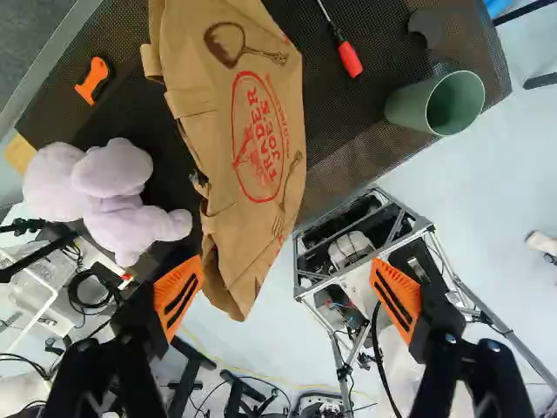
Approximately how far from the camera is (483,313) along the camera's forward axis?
63.3 cm

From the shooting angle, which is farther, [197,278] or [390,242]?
[390,242]

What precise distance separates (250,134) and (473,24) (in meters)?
0.511

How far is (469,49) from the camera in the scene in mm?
410

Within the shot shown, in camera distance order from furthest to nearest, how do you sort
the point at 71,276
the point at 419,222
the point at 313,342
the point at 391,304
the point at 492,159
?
the point at 313,342 → the point at 492,159 → the point at 71,276 → the point at 419,222 → the point at 391,304

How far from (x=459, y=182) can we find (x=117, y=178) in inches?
61.77

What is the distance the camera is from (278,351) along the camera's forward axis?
1.793 m

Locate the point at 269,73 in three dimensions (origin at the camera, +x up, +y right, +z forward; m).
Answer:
(0.226, -0.026, 0.324)

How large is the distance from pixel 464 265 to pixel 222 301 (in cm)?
178.6

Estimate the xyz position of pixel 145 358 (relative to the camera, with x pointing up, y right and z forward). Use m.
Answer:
(-0.066, -0.066, 0.095)

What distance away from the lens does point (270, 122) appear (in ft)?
1.165

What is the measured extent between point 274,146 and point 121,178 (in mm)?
298

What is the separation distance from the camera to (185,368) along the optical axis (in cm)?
170.5

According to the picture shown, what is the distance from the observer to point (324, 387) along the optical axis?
1992 mm

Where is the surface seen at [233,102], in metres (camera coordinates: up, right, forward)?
(0.134, -0.061, 0.242)

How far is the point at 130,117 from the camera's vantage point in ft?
1.549

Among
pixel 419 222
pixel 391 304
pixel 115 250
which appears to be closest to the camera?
pixel 391 304

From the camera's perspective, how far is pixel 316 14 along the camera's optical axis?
1.289 feet

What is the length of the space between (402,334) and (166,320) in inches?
5.76

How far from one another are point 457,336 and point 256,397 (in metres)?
2.595

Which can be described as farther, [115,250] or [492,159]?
[492,159]

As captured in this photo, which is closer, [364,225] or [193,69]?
[193,69]

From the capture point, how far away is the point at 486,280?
148.2 cm
